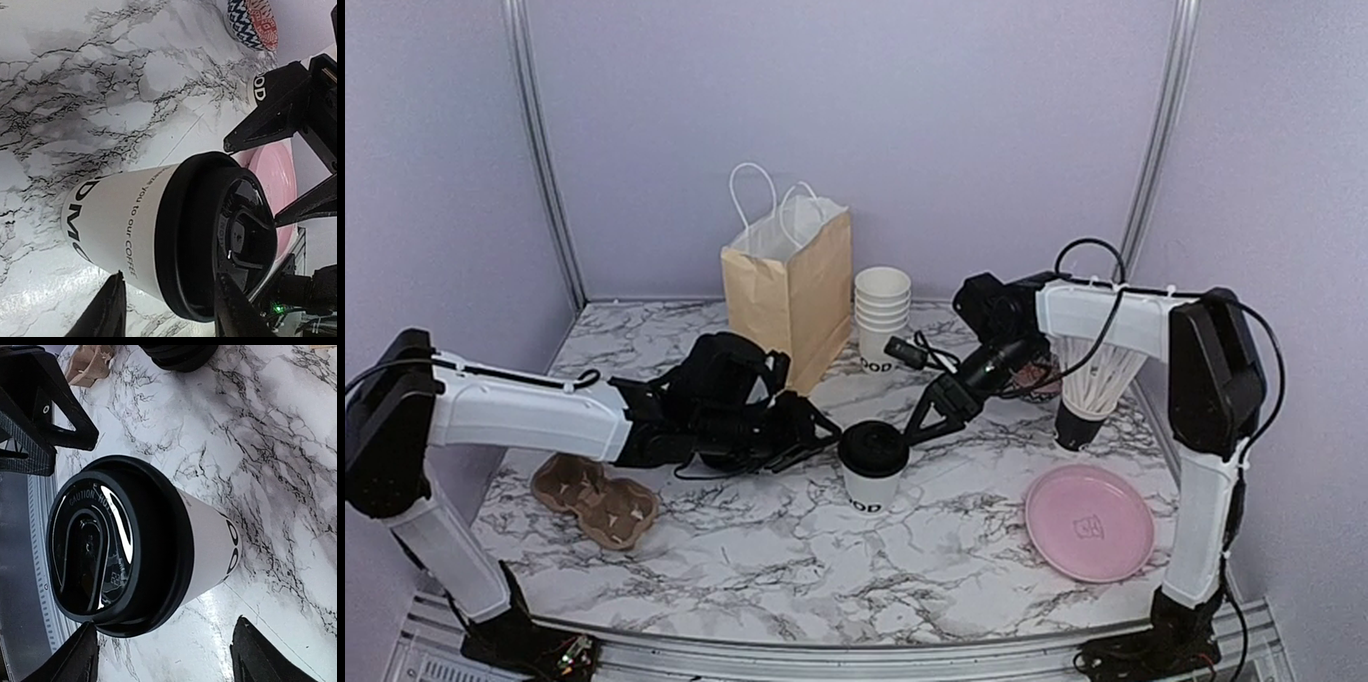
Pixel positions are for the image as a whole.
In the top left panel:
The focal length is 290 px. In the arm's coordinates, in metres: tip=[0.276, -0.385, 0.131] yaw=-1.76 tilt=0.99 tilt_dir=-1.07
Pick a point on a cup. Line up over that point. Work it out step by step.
Cup: pixel (132, 226)
Spot straight below the gripper: (31, 234)
Gap right in the picture ≈ 0.013 m
Gap up in the picture ≈ 0.018 m
Picture right, in the arm's axes = (cos(yaw), sin(yaw)) = (cos(-1.76), sin(-1.76)) = (-0.188, -0.982)
Picture up, in the arm's axes = (-sin(yaw), cos(yaw)) = (0.982, -0.188)
Move = gap right * picture right + gap up * picture up = 0.013 * (-0.188, -0.982) + 0.018 * (0.982, -0.188) = (0.015, -0.016) m
Goal = tip + move = (0.276, -0.385) + (0.015, -0.016) = (0.291, -0.401) m
Distance to move = sqrt(0.015^2 + (-0.016)^2) = 0.022 m
Already lined up (within 0.02 m)? 0.022 >= 0.02, so no
